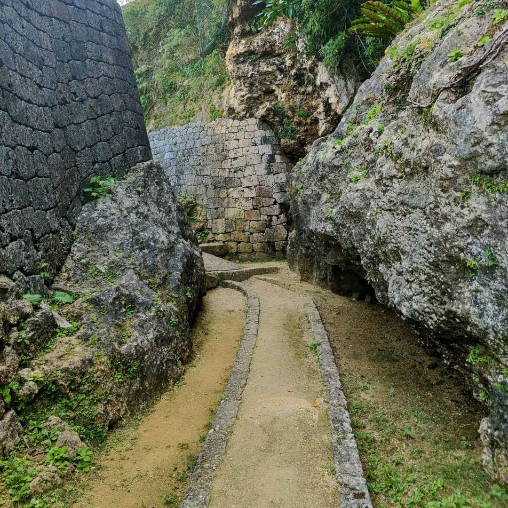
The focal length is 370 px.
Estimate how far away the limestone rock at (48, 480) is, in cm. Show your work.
Opposite edges: (58, 468), (31, 495)
Actual size ≈ 31.4 cm
Size in the image = √((58 − 31)² + (495 − 468)²) = 38 px
Distance from the camera = focal length × actual size / size in the image = 370 × 31.4 / 38 = 305.7 cm
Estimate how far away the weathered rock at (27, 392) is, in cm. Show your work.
Opposite edges: (35, 382), (22, 399)
Actual size ≈ 20.8 cm
Size in the image = √((35 − 22)² + (399 − 382)²) = 21 px
Distance from the camera = focal length × actual size / size in the image = 370 × 20.8 / 21 = 366.5 cm
